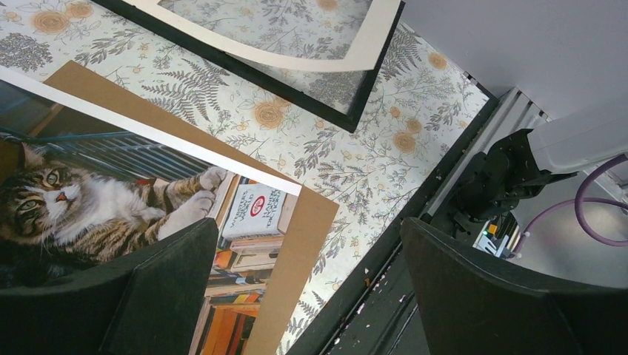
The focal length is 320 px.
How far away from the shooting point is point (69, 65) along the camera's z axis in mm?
407

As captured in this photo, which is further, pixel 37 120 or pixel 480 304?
pixel 37 120

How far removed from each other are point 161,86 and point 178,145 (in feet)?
0.312

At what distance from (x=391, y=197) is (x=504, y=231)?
0.200 metres

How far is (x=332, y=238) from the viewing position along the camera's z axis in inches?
16.51

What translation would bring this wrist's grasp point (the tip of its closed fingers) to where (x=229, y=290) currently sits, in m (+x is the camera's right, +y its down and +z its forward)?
(-0.095, 0.106, 0.212)

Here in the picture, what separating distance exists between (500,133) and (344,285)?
1.374 ft

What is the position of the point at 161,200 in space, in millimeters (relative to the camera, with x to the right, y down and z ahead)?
(-183, 23, 377)

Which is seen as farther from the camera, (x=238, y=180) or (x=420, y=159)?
(x=420, y=159)

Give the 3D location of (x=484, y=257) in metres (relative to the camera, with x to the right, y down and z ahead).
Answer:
(0.050, 0.023, 0.094)

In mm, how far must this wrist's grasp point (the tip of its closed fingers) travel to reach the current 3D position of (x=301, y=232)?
265

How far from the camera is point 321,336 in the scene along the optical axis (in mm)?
373

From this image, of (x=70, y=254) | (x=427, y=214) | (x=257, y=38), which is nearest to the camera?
(x=70, y=254)

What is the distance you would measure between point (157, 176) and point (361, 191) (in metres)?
0.268

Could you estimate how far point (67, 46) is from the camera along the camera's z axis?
41.8 cm

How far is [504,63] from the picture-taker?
63.4 cm

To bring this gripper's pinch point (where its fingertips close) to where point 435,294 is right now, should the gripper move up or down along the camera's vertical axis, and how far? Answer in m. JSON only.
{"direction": "down", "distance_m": 0.021}

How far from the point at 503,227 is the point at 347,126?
297mm

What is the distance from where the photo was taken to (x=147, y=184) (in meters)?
0.379

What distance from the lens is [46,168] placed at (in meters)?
0.355

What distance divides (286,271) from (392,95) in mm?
345

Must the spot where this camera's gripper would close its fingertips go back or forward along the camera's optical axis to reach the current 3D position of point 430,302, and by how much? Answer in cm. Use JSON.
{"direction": "back", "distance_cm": 3.5}

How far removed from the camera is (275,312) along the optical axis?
14.38 inches

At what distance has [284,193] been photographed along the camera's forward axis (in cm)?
42.1

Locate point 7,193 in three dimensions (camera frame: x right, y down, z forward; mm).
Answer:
(-328, 13, 336)

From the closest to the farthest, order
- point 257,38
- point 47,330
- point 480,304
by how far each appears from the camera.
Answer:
point 47,330, point 480,304, point 257,38

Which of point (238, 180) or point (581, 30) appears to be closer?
point (238, 180)
